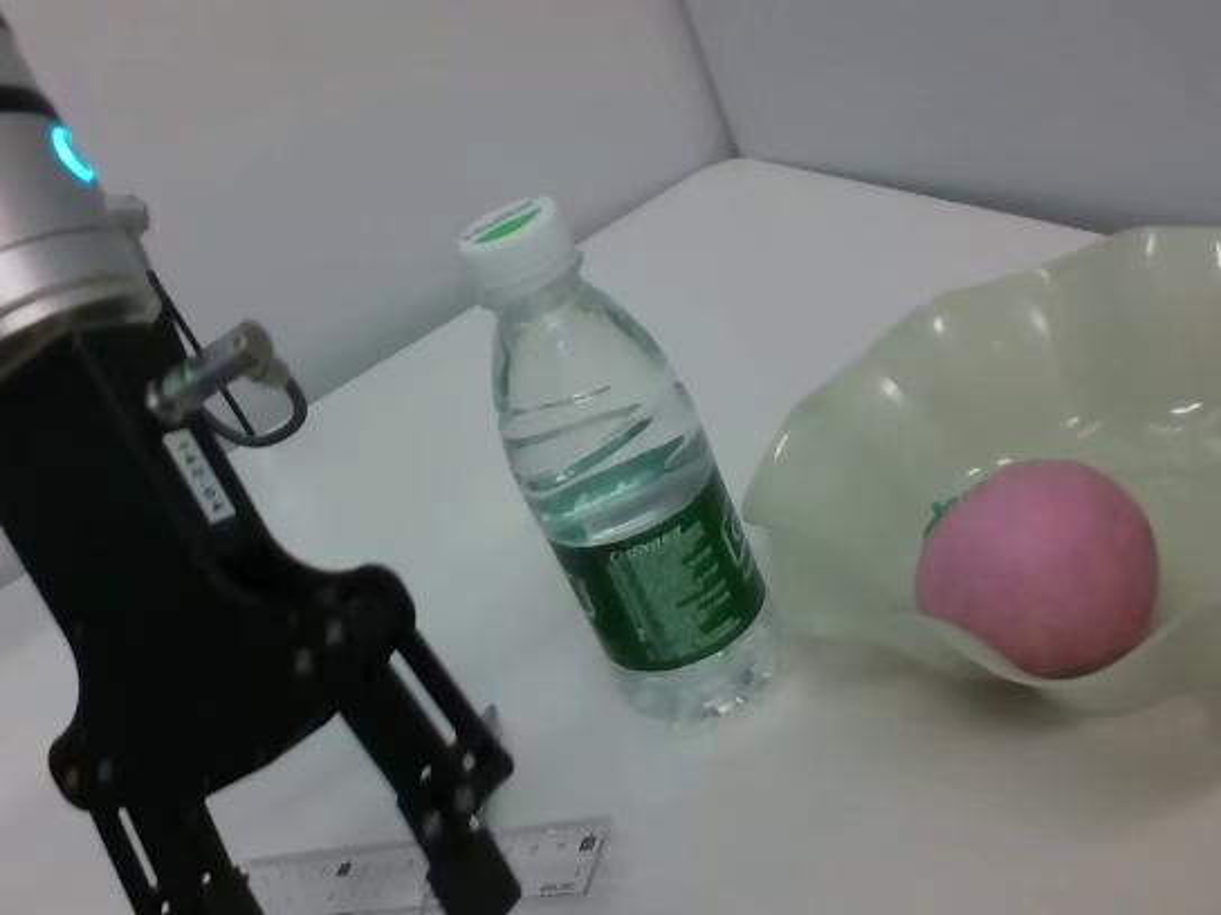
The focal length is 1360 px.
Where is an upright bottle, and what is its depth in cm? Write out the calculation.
Pixel: (625, 503)
Edges: (489, 213), (735, 704)
Apparent span = √((735 − 489)² + (704 − 213)²) = 549 px
True span ≈ 17.9 cm
Depth = focal length × true span / apparent span = 1360 × 17.9 / 549 = 44.3 cm
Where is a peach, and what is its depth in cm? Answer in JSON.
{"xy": [1038, 568], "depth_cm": 37.3}
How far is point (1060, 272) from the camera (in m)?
0.482
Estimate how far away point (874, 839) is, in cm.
38.7
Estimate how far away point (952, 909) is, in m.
0.358
